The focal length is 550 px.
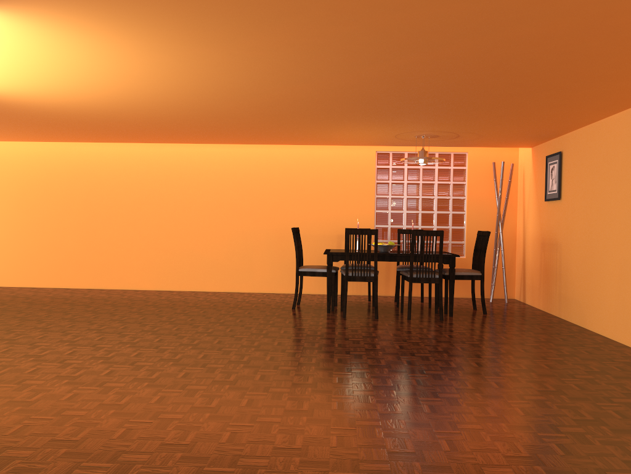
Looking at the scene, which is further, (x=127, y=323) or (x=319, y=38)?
(x=127, y=323)

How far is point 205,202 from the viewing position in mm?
6578

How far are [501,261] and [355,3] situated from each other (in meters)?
4.88

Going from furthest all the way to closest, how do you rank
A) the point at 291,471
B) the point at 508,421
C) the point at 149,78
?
the point at 149,78, the point at 508,421, the point at 291,471

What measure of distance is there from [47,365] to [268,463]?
1.83m

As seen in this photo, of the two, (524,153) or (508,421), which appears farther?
(524,153)

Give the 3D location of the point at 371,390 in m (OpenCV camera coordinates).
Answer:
(0.28, 0.77, 2.74)

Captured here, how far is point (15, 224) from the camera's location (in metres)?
6.68

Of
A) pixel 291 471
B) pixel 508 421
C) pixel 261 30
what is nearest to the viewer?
pixel 291 471

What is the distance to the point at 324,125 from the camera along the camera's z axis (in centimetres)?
488

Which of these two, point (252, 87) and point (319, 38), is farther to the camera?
point (252, 87)

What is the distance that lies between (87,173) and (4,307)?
6.85 ft

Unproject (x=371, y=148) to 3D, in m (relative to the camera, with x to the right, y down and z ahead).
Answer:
(0.66, -1.05, 6.48)

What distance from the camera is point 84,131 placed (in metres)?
5.42

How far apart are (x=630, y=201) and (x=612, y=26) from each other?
1.95 meters

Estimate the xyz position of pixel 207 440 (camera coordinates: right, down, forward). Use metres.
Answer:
(-0.41, 0.77, 2.08)

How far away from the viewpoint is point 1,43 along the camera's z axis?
9.07ft

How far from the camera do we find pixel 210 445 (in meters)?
2.03

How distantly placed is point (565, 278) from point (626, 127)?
1.56 metres

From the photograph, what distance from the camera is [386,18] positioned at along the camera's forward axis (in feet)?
7.65

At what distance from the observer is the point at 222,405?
2.49 metres

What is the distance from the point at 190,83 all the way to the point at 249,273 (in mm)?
3408

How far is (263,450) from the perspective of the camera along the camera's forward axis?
2.00 metres
